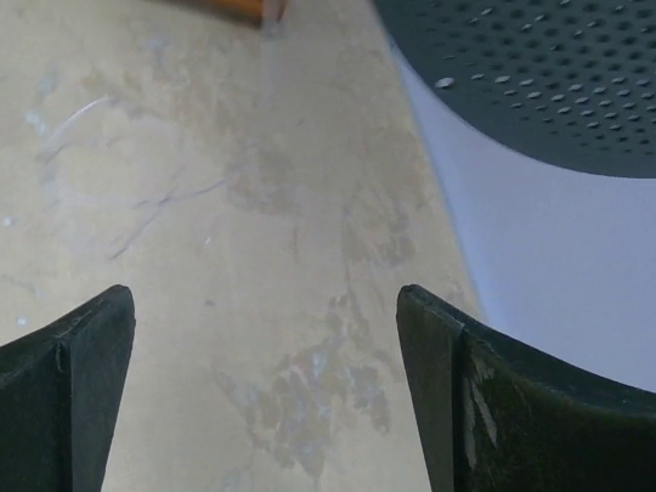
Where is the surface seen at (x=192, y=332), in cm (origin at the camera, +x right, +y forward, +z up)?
(-10.3, 39.3, -6.6)

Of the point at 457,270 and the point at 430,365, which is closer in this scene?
the point at 430,365

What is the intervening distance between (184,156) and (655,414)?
1.423ft

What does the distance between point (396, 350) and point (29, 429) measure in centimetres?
45.5

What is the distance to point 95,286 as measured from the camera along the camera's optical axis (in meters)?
0.360

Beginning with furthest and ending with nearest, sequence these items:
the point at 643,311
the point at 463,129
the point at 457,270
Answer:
the point at 463,129 > the point at 457,270 > the point at 643,311

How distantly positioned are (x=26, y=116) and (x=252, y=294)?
0.737 ft

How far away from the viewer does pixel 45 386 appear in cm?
8.7

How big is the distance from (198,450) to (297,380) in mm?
102

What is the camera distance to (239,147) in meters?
0.493

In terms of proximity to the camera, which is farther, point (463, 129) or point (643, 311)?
point (463, 129)

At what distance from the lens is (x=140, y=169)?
419 millimetres

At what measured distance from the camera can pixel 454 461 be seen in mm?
110

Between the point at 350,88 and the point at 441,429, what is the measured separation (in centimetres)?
56.8

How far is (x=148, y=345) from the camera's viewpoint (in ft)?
1.208

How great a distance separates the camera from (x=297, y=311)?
461 millimetres

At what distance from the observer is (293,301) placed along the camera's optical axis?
1.516ft

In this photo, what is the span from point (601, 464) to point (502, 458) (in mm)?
27

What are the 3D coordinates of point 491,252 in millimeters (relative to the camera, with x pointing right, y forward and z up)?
(193, 655, -7)

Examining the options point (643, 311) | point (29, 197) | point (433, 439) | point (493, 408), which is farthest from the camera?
point (643, 311)

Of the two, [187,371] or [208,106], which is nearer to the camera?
[187,371]

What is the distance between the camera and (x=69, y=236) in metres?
0.362

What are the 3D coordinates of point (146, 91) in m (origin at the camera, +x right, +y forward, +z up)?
(-0.162, 0.452, 0.137)
